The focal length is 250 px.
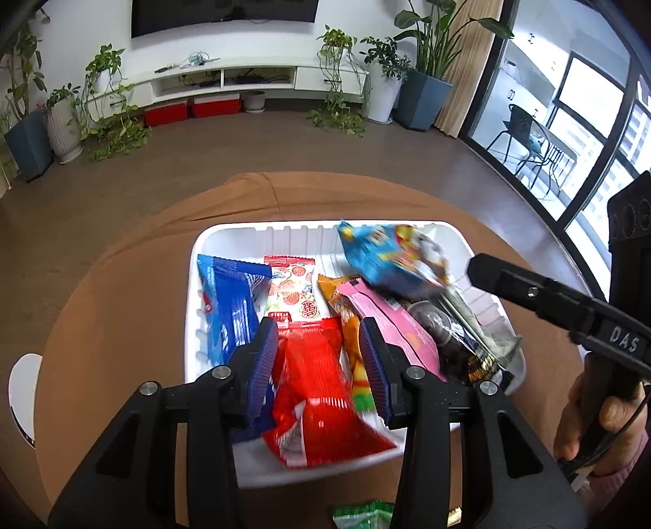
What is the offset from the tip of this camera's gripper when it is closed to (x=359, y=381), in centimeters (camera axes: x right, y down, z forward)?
(2.6, 4.6, 2.1)

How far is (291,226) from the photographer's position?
8.96 inches

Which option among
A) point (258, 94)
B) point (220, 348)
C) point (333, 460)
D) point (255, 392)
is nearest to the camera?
point (255, 392)

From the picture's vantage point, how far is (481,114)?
2113 millimetres

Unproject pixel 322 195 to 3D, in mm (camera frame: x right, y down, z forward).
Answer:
(3, -86, 324)

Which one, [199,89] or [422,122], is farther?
[422,122]

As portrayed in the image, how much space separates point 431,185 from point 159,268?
67.50 inches

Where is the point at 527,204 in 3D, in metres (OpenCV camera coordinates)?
(2.205, -0.596, 1.916)

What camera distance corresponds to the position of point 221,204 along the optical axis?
0.280 metres

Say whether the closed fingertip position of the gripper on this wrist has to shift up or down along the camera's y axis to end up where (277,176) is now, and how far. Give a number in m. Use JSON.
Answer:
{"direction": "up", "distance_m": 0.151}

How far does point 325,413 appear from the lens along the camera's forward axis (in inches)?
4.30

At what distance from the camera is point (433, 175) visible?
5.412ft

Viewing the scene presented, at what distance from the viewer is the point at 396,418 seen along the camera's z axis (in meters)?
0.063

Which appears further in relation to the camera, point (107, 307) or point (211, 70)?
point (211, 70)

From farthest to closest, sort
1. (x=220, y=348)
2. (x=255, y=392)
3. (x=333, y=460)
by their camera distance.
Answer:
(x=220, y=348), (x=333, y=460), (x=255, y=392)

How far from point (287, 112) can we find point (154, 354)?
2161 mm

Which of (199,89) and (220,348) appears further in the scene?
(199,89)

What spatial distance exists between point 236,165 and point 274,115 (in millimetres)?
805

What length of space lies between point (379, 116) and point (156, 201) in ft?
6.483

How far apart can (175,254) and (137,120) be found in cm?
197.3

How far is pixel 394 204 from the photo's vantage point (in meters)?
0.346

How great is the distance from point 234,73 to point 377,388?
89.22 inches

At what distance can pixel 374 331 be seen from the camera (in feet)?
0.338

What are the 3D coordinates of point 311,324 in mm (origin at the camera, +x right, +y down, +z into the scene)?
(-7, 48, 186)

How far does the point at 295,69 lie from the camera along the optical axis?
151.4 cm

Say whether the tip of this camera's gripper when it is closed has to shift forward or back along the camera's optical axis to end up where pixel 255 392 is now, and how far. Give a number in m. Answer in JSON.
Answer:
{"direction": "back", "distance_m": 0.057}

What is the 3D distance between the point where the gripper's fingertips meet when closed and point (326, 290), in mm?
78
